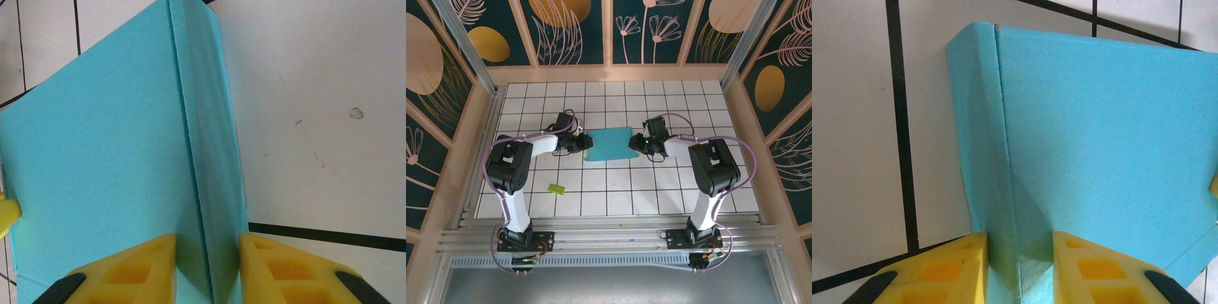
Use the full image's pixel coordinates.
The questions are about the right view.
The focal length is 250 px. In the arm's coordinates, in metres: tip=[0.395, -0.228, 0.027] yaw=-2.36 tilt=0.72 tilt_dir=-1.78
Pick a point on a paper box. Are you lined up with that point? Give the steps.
Paper box: at (1098, 140)
Going straight down, the gripper lands at: (1017, 244)
Offset right in the image ≈ 0.040 m
Offset up in the image ≈ 0.038 m
Image right, in the arm's axes = (cos(yaw), sin(yaw)) = (cos(-2.36), sin(-2.36)) = (-0.710, -0.704)
Image up, in the arm's axes = (-sin(yaw), cos(yaw)) = (0.704, -0.710)
Move = offset right × image right + offset up × image up = 0.040 × (-0.710, -0.704) + 0.038 × (0.704, -0.710) = (-0.002, -0.055) m
Target = tip + move = (0.395, -0.228) + (-0.002, -0.055) = (0.393, -0.283) m
Distance to move = √((-0.002)² + (-0.055)²) = 0.055 m
Lined up (within 0.02 m)? 0.055 ≥ 0.02, so no
